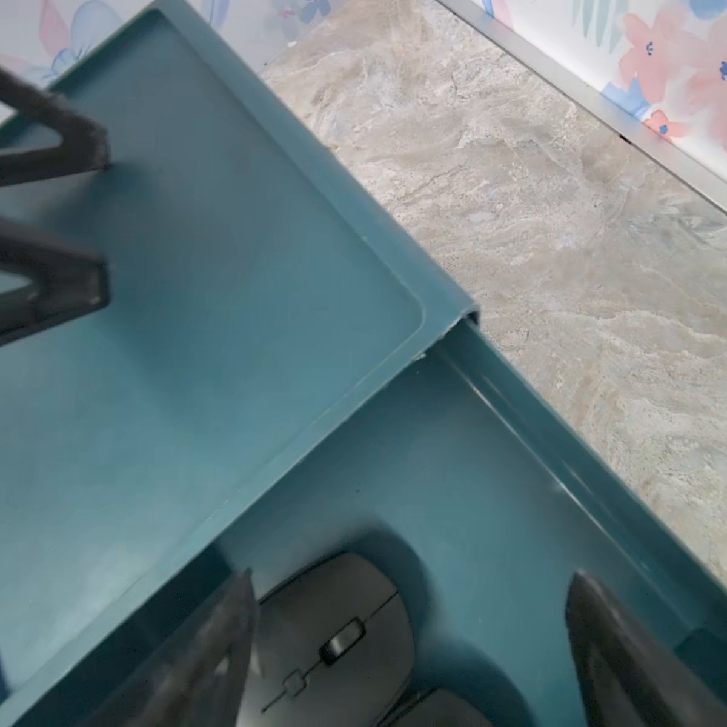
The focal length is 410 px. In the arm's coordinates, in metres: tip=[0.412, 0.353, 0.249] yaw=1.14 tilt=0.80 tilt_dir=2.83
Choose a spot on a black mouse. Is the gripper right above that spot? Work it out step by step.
Black mouse: pixel (334, 634)
Spot straight below the gripper: (462, 539)
Error right in the image ≈ -0.043 m
Error up in the image ≈ -0.023 m
Image right, in the arm's axes = (cos(yaw), sin(yaw)) = (cos(1.14), sin(1.14)) = (0.418, 0.909)
Image up, in the arm's axes = (-sin(yaw), cos(yaw)) = (-0.909, 0.418)
Move = error right × image right + error up × image up = -0.043 × (0.418, 0.909) + (-0.023) × (-0.909, 0.418) = (0.003, -0.049) m
Goal = tip + move = (0.412, 0.353) + (0.003, -0.049) = (0.415, 0.304) m
Length of the move = √(0.003² + (-0.049)²) = 0.049 m
Lined up (within 0.02 m)? 0.049 ≥ 0.02, so no
